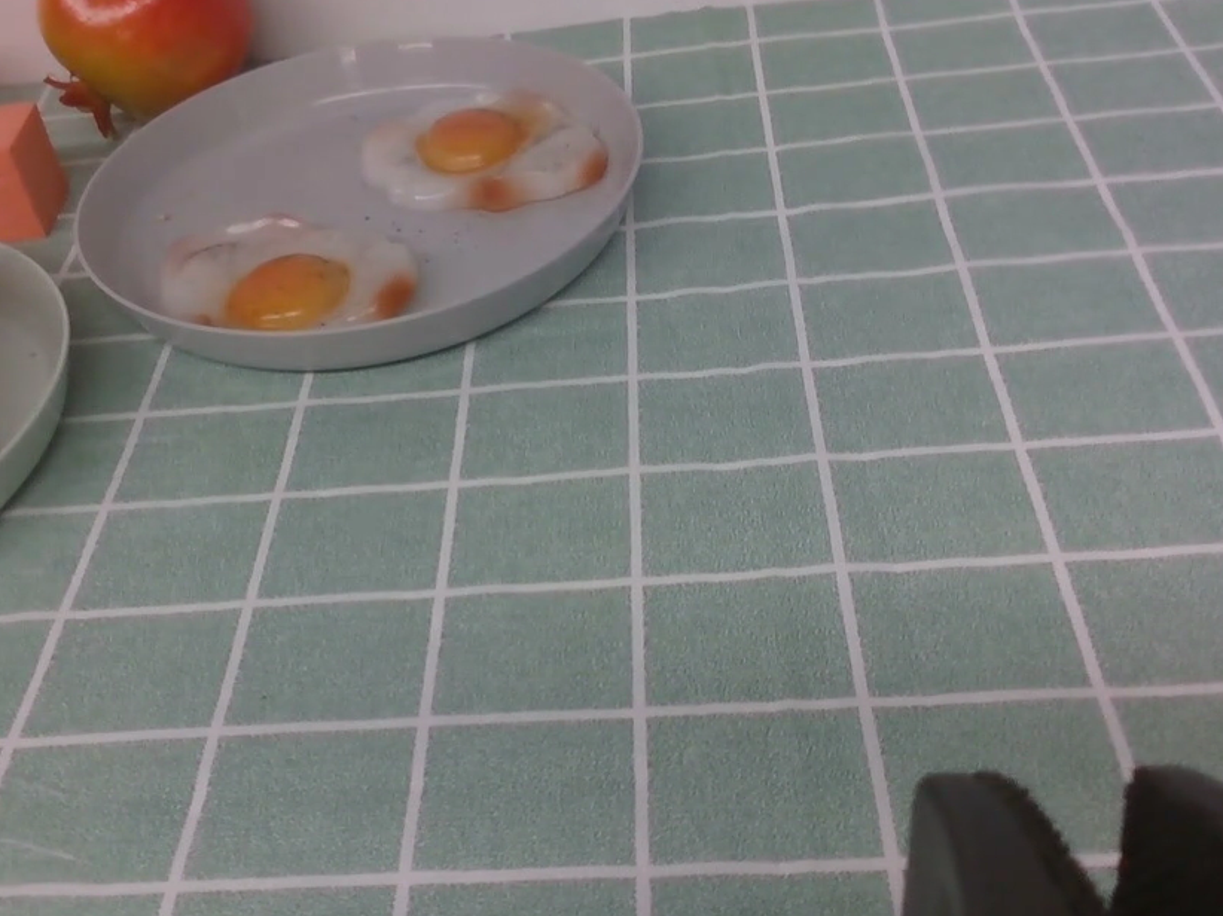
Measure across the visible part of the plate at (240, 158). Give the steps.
Physical size ~ 18.4 cm
Edge pixels: (79, 249), (638, 163)
Size in pixels = sqrt((638 - 79)**2 + (249 - 163)**2) = 566 px
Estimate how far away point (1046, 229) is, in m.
0.403
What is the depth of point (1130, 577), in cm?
30.3
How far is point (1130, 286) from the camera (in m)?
0.379
